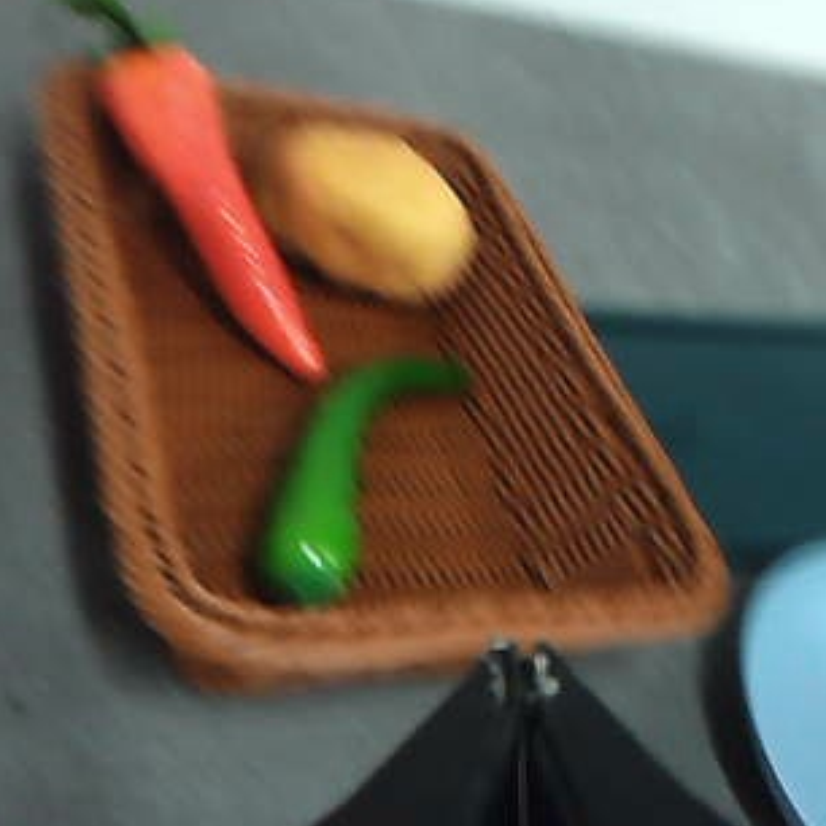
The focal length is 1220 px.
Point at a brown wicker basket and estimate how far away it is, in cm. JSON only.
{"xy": [530, 511], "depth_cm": 45.5}
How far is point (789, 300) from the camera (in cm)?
70.1
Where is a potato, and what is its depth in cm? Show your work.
Location: (349, 195)
Edge pixels: (263, 174), (473, 244)
Span in pixels = √((473 - 263)² + (244 - 174)²) = 221 px
Physical span ≈ 8.8 cm
Distance = focal length · physical span / span in pixels = 1220 · 8.8 / 221 = 48.6 cm
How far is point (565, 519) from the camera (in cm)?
44.5
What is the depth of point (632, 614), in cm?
37.1
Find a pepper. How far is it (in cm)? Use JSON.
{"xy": [314, 543], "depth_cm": 36.5}
